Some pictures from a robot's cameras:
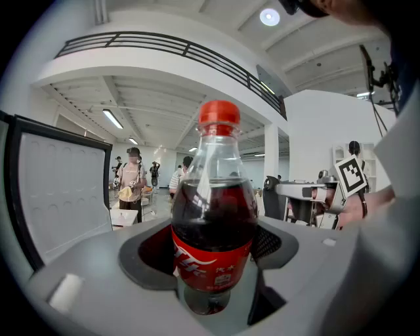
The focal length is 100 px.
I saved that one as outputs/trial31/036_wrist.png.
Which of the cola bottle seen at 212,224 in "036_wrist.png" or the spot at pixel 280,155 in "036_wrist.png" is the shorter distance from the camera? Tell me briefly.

The cola bottle seen at 212,224 in "036_wrist.png".

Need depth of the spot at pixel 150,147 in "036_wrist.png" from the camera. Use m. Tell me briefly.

Estimated at 4.53 m.

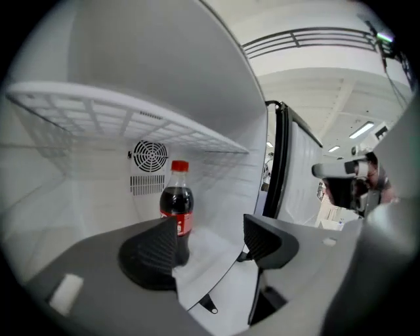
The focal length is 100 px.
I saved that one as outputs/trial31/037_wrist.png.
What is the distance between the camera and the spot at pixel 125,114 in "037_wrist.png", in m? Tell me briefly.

Estimated at 0.06 m.

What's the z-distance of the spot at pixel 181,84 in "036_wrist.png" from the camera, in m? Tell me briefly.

1.19 m.

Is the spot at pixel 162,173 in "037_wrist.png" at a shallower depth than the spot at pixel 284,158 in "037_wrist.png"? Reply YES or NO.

NO

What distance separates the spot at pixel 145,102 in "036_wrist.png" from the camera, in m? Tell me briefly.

It's 1.81 m away.

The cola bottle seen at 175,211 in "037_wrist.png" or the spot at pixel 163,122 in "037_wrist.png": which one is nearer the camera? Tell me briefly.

The spot at pixel 163,122 in "037_wrist.png" is closer to the camera.

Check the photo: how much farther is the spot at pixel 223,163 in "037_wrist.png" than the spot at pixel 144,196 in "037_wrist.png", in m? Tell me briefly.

Close to 0.07 m.

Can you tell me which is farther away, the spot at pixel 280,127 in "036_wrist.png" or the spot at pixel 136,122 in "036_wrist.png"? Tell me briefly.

The spot at pixel 136,122 in "036_wrist.png", it's more distant.

